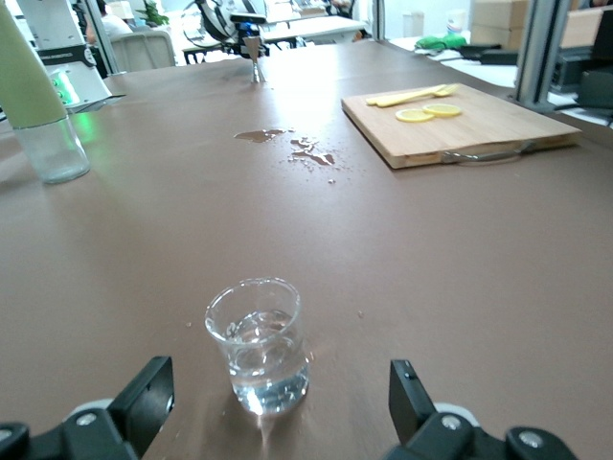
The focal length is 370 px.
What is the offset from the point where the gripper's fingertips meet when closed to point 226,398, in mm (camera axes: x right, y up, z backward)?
(-36, -35, -47)

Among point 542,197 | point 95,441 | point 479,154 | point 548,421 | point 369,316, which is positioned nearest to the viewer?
point 95,441

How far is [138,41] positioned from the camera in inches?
92.74

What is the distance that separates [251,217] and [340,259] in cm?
12.3

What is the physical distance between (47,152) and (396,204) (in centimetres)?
48.7

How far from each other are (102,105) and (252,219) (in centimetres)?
87.2

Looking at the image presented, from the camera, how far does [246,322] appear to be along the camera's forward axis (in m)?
0.24

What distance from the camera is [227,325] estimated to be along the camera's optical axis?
0.749 ft

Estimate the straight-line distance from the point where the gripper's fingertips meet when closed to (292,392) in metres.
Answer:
0.04

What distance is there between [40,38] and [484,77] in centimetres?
108.2

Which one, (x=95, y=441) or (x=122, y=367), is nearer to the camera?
(x=95, y=441)

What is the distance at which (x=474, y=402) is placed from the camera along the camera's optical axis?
7.59 inches

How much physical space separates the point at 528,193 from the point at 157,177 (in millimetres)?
454

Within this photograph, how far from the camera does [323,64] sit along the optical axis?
1194mm

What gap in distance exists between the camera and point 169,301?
288mm

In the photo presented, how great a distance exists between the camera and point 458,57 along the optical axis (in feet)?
3.45

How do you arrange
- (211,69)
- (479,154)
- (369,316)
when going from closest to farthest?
(369,316) < (479,154) < (211,69)

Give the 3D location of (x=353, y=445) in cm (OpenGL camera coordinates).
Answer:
(2.2, -10.5, -18.1)

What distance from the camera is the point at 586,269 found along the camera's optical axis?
267 mm

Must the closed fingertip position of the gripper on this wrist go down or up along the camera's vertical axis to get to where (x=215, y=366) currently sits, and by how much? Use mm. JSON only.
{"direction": "down", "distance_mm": 24}

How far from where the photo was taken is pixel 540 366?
206 millimetres

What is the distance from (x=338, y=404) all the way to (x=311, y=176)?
1.005ft

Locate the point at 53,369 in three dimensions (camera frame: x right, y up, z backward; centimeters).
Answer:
(-16.8, -9.1, -24.1)

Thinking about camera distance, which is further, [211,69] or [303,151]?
[211,69]

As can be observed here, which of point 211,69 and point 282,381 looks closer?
point 282,381

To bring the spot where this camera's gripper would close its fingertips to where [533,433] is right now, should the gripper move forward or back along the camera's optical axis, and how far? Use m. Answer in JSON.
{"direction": "back", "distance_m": 0.068}

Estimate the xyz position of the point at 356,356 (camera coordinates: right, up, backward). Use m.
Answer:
(0.029, -0.076, -0.225)
